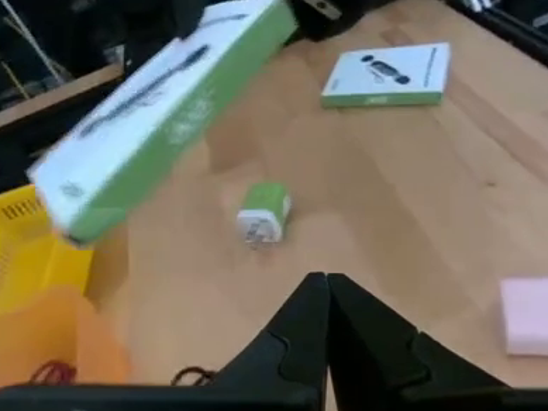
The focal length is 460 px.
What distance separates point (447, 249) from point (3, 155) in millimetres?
515

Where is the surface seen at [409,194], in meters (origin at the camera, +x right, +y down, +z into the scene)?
(0.107, -0.008, 0.358)

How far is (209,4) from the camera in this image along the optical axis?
237 mm

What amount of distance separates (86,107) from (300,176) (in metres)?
0.361

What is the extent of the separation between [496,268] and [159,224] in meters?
0.287

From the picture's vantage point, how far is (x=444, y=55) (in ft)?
1.475

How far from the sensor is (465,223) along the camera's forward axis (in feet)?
1.060

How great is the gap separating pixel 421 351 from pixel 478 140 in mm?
354

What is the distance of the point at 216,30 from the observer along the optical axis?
0.196m

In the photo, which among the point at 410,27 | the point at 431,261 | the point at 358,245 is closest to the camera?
the point at 431,261

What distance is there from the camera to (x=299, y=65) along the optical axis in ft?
1.824

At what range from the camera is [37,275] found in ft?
1.395

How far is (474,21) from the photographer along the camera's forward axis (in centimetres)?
51.6

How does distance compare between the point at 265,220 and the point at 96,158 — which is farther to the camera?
the point at 265,220

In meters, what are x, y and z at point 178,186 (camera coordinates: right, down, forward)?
(-0.095, -0.019, 0.460)

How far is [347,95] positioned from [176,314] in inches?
10.51

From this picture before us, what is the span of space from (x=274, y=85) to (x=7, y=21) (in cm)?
57.0

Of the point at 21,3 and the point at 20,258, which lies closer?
the point at 20,258

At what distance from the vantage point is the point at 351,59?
0.498 meters

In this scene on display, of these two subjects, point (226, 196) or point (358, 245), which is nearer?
point (358, 245)

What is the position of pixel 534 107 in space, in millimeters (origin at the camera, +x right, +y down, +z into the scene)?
(223, -84, 383)

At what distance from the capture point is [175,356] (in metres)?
0.320

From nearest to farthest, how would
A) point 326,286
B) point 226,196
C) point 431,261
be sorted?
point 326,286 < point 431,261 < point 226,196
